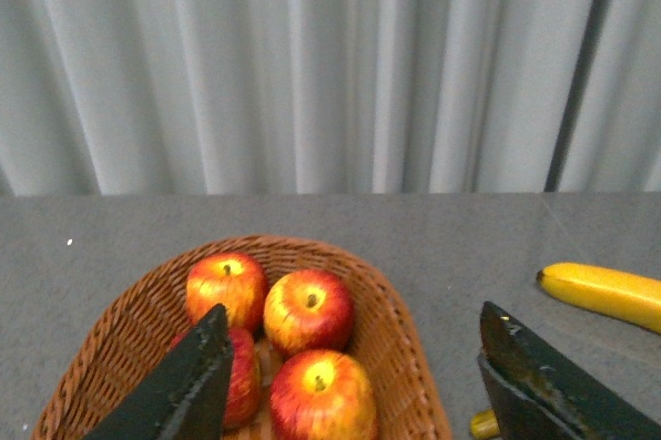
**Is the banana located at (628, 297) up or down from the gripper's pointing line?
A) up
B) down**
B) down

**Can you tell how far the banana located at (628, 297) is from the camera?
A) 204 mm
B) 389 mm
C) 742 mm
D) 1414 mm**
B) 389 mm

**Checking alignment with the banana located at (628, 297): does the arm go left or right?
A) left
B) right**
B) right

